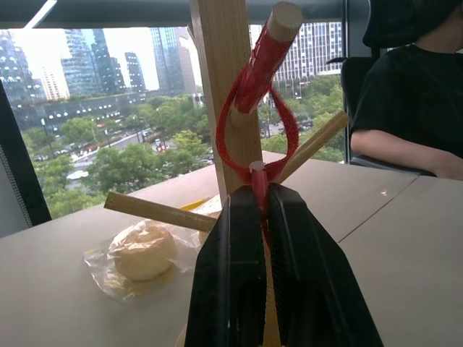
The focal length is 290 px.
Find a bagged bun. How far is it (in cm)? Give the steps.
Location: (143, 249)
Endpoints: (116, 267), (171, 236)
Span in the image = sqrt((171 - 116)^2 + (267 - 236)^2) = 63 px
True span: about 6.8 cm
Distance = focal length * true span / span in the image = 290 * 6.8 / 63 = 31.3 cm
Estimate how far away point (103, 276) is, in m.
0.309
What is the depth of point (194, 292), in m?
0.061
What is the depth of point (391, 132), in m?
0.807
